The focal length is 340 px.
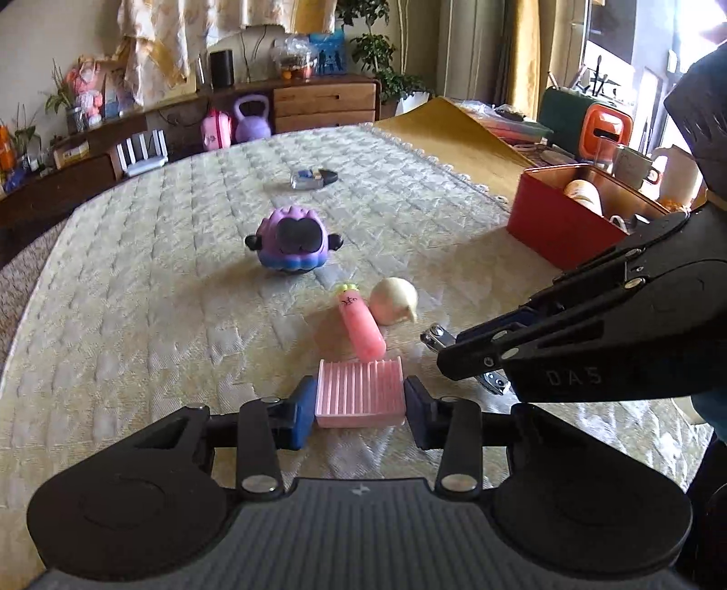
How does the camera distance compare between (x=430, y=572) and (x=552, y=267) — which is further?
(x=552, y=267)

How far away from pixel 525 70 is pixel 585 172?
55.79 inches

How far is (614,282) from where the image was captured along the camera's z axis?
0.12 meters

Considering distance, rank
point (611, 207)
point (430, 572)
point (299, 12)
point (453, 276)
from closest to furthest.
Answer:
1. point (430, 572)
2. point (453, 276)
3. point (611, 207)
4. point (299, 12)

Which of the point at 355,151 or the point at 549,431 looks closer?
the point at 549,431

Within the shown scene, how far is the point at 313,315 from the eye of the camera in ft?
0.72

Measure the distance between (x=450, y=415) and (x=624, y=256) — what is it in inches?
4.25

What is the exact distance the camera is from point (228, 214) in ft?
1.05

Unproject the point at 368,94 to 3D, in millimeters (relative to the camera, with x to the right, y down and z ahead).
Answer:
(42, -1010, 1441)

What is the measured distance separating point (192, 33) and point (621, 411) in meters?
1.92

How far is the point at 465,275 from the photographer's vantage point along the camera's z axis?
0.839ft

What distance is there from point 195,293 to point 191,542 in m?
0.22

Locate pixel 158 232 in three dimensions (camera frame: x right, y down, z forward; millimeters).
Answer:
(-206, -71, 300)

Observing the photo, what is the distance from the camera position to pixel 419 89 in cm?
150.7

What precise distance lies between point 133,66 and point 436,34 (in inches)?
62.92

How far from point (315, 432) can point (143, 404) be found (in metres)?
0.10

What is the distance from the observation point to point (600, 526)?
0.04 m

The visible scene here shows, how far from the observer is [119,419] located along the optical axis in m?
0.15

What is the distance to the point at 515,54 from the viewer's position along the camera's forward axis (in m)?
1.18

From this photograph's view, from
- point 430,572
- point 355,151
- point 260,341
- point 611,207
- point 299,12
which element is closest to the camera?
point 430,572

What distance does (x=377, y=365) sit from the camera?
0.16 metres

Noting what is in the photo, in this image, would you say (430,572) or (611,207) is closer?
(430,572)

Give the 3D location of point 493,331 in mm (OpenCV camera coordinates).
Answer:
(60, 13, 145)
